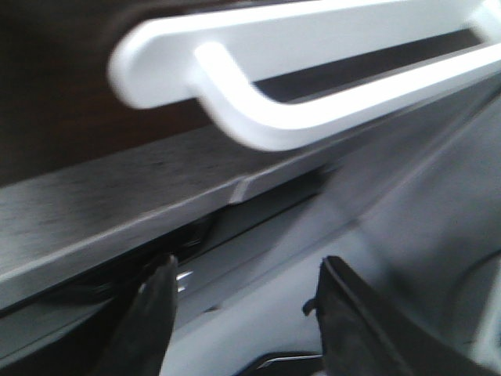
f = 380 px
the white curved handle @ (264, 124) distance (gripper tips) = 5.2 cm
